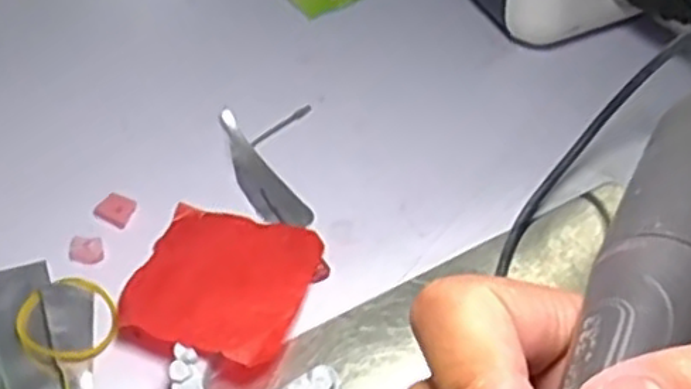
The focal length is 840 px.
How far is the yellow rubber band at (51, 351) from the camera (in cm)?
34.6
